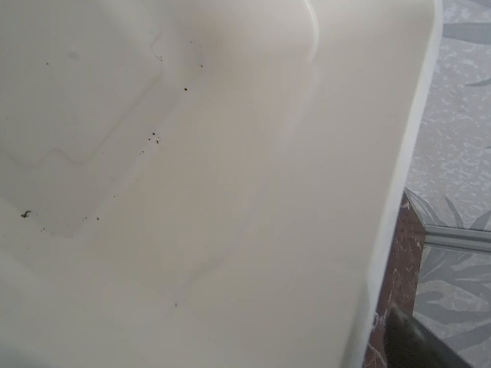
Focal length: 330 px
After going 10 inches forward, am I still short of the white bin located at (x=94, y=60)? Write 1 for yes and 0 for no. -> 0
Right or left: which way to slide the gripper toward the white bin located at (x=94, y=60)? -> left
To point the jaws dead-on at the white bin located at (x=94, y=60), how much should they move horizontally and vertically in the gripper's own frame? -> left 3.4 inches / up 1.2 inches
